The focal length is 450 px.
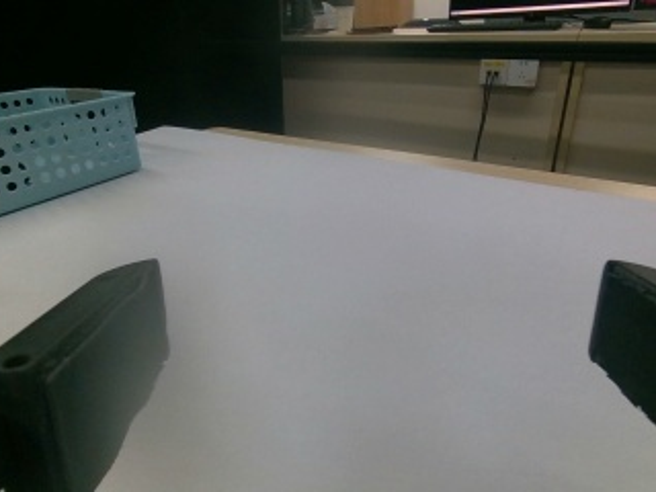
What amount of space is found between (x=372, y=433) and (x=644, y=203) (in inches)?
12.89

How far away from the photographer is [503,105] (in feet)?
4.64

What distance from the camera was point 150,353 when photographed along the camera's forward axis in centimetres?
8.4

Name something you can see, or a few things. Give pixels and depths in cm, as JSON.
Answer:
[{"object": "basket", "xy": [15, 144], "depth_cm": 39.7}]

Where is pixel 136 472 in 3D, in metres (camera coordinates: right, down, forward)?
(-0.075, 0.089, 0.175)

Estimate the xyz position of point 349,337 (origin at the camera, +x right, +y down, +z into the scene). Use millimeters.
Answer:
(12, 49, 238)

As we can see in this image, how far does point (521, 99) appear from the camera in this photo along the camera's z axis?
1379 mm

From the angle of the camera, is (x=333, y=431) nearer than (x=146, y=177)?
Yes

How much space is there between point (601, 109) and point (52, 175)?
1.41m

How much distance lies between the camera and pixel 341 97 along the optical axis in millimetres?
1716

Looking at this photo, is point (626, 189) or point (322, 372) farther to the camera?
point (626, 189)

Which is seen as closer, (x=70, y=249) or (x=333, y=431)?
(x=333, y=431)

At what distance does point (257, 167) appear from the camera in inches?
20.03

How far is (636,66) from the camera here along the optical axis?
1195mm

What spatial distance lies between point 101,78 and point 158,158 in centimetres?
56.1

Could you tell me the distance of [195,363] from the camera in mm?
226

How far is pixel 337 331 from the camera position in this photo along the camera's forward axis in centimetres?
24.4

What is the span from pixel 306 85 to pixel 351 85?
207 mm
